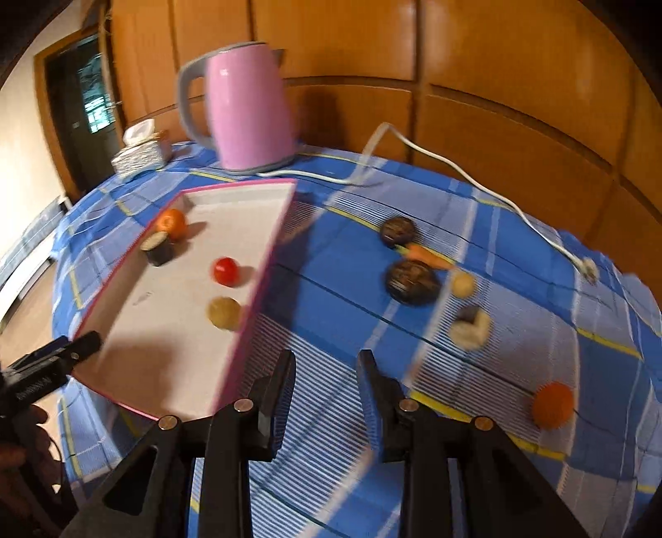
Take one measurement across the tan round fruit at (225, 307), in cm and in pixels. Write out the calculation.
Actual size ≈ 2.6 cm
Endpoints: (220, 329), (228, 296)
Apparent size = sqrt((228 - 220)^2 + (329 - 296)^2) = 34 px
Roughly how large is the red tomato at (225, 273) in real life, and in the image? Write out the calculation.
Actual size ≈ 2.6 cm
Endpoints: (222, 285), (231, 257)
Apparent size = sqrt((231 - 222)^2 + (285 - 257)^2) = 29 px
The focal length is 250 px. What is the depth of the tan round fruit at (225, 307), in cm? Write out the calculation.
Distance = focal length * actual size / apparent size = 250 * 2.6 / 34 = 19.1 cm
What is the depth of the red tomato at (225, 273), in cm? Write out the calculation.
Distance = focal length * actual size / apparent size = 250 * 2.6 / 29 = 22.4 cm
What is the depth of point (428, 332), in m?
0.20
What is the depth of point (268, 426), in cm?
6.7
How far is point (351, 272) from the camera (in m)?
0.24
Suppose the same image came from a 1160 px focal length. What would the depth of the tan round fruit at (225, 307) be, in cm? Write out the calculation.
Distance = focal length * actual size / apparent size = 1160 * 2.6 / 34 = 88.7 cm
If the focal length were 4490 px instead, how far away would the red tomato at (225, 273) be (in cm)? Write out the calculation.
Distance = focal length * actual size / apparent size = 4490 * 2.6 / 29 = 402.6 cm
